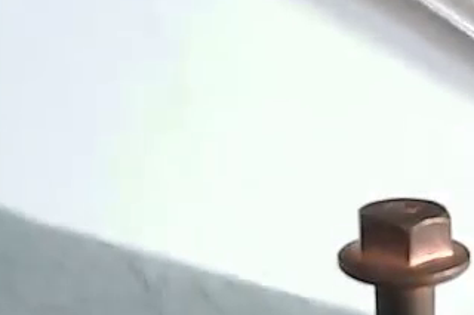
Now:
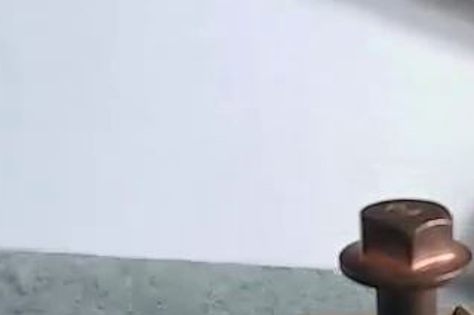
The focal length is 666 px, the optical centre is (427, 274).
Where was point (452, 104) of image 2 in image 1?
out of view
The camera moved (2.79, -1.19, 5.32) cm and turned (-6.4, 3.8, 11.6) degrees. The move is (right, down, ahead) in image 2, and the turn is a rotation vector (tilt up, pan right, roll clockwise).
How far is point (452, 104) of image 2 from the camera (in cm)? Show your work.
Same point in image 1: out of view, so can't triangulate
Estimated depth: about 55.2 cm
